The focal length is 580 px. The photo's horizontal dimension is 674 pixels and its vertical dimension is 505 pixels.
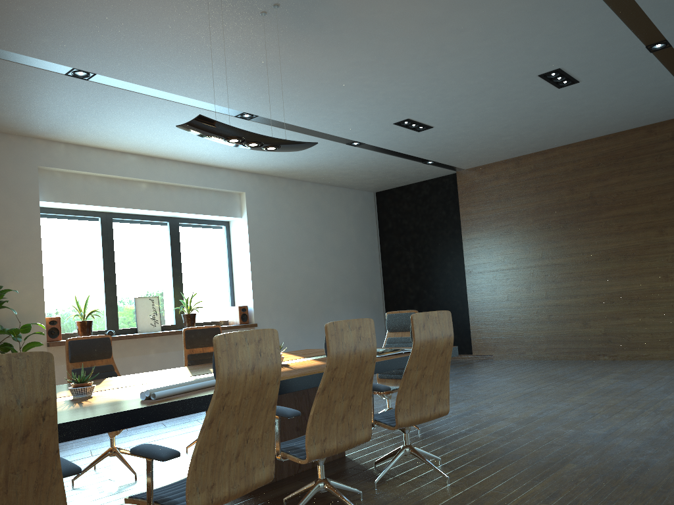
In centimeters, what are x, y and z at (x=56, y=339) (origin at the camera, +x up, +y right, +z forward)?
(-79, -366, 762)

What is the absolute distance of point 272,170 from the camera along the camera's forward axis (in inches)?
405

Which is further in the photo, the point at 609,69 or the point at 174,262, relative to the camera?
the point at 174,262

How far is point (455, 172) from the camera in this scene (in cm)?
1158

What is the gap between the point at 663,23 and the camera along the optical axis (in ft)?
18.6

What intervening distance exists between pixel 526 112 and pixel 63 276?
689 cm

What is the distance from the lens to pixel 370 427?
345 centimetres

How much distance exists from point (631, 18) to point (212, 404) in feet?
18.0

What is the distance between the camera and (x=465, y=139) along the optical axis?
922 centimetres

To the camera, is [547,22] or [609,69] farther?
[609,69]

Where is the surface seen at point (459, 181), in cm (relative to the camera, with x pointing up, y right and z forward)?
(192, 241, 1144)

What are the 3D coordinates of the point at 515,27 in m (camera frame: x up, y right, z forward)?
(2.39, 1.69, 5.53)

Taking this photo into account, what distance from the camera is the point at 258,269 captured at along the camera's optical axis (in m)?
10.2

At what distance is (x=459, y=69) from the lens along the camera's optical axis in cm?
641

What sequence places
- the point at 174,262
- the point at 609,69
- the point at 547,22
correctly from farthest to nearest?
the point at 174,262 → the point at 609,69 → the point at 547,22

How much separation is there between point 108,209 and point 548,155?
24.2ft

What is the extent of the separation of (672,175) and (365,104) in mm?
5148

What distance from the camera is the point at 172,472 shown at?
4.61 m

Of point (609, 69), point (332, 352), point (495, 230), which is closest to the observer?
point (332, 352)

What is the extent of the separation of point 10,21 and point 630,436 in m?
5.99

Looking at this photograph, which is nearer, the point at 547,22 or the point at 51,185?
the point at 547,22

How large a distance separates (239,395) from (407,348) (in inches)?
112

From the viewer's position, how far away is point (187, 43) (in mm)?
5334
